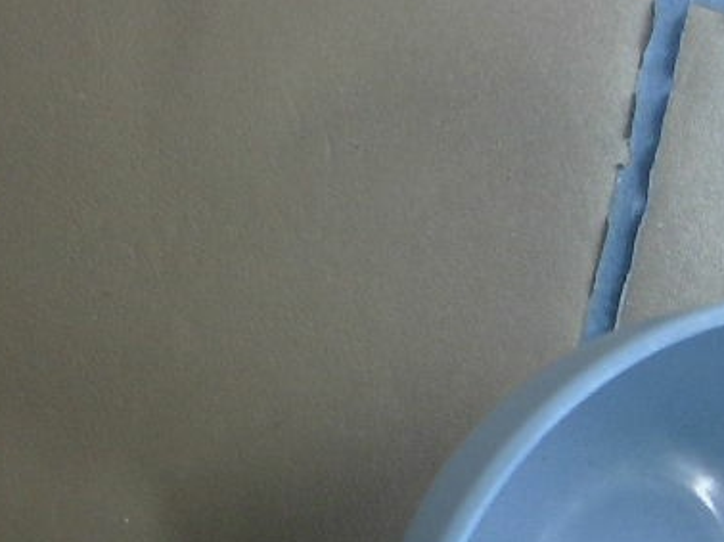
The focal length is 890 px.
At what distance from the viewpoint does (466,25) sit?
19.6 cm

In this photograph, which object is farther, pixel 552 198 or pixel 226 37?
pixel 552 198

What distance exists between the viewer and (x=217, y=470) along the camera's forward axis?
0.188m

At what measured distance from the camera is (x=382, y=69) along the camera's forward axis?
0.626 feet

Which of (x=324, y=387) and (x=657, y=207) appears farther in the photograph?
(x=657, y=207)

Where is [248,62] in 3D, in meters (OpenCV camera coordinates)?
(-0.024, -0.043, 0.181)

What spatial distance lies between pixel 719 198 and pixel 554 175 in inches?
1.83

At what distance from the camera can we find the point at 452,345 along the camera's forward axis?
0.203 meters

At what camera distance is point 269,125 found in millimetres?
184

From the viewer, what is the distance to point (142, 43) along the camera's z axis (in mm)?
174

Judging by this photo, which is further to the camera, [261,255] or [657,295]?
[657,295]

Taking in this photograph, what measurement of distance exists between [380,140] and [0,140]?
0.255 ft

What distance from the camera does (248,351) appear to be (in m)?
0.188

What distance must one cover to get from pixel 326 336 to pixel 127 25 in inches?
3.02

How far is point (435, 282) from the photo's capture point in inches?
7.86

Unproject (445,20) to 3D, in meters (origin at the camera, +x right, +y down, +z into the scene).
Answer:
(0.018, -0.055, 0.195)

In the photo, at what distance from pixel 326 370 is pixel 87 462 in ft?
0.172

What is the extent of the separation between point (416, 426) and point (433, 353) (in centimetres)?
1.7

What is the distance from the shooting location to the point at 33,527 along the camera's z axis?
0.177 meters

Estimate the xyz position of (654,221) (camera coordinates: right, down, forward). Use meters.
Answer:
(0.070, -0.012, 0.218)
